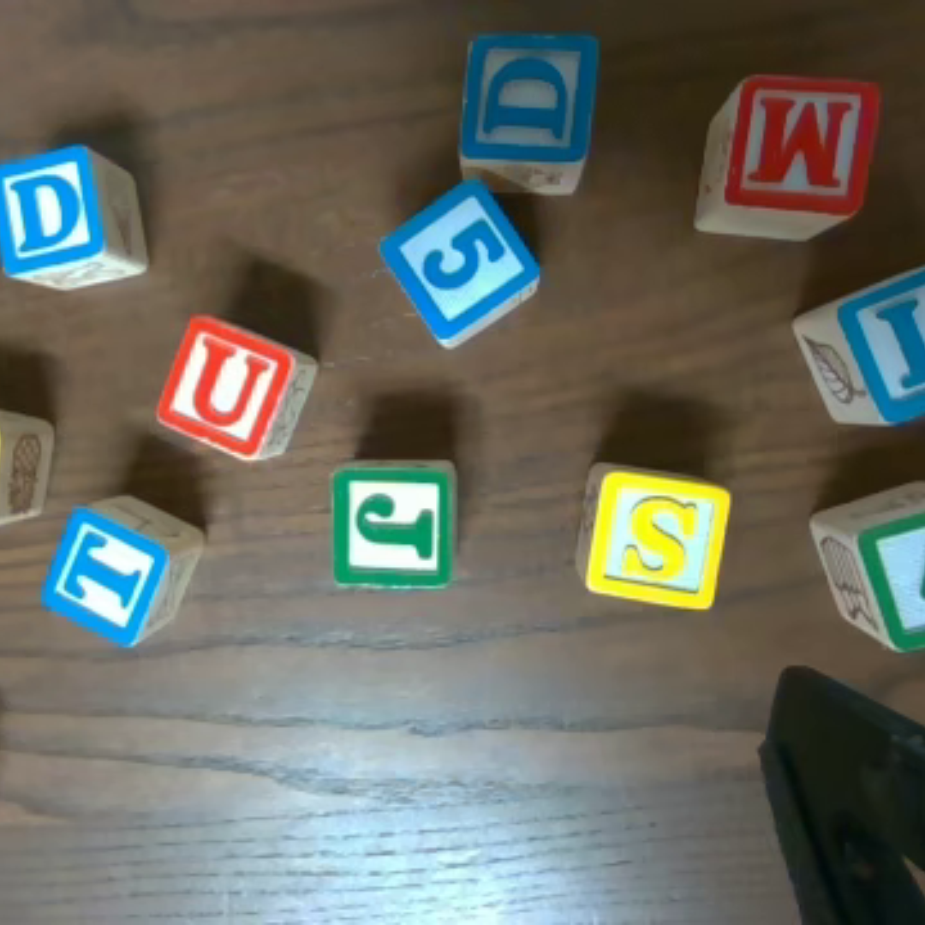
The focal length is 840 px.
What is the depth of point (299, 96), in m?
0.238
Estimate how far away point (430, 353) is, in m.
0.236
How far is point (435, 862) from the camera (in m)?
0.245
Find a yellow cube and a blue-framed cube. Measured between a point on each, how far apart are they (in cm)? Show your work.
Yellow cube: pixel (653, 512), depth: about 19.8 cm
Blue-framed cube: pixel (535, 73), depth: about 19.7 cm
Difference across the image: about 10.8 cm
Depth difference = 19.8 - 19.7 = 0.1 cm
Straight-line distance = sqrt(difference across the image^2 + depth difference^2) = sqrt(10.8^2 + 0.1^2) = 10.8 cm
